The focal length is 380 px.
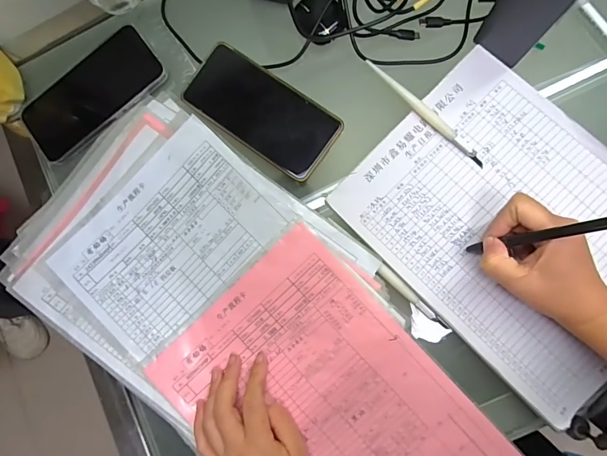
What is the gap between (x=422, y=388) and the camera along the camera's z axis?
0.360 meters

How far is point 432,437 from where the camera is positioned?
0.360 meters

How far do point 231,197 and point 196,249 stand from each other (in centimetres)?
6.3

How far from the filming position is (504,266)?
12.14 inches

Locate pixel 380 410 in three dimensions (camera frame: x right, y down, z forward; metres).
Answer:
(0.072, 0.171, 0.365)

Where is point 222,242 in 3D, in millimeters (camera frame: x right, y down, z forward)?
(-81, 14, 375)

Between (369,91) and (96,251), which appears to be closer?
(96,251)

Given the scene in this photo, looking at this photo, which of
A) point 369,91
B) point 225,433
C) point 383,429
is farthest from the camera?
point 369,91

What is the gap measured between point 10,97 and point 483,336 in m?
0.541

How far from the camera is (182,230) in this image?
1.249 feet

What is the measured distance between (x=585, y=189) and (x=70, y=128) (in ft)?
1.963

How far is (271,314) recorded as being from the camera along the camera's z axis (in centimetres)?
36.6

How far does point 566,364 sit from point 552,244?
131 millimetres

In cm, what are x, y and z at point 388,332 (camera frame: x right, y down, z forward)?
(7.8, 9.6, 35.7)

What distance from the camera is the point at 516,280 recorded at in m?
0.311

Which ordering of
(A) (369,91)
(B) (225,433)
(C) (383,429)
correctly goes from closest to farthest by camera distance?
(B) (225,433) → (C) (383,429) → (A) (369,91)

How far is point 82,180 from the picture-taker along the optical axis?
39.7cm

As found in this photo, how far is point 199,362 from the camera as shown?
14.76 inches

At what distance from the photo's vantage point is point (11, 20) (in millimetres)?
419

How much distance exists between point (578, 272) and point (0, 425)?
1.601m

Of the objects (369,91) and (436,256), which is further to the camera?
(369,91)

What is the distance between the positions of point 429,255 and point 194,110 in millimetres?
275
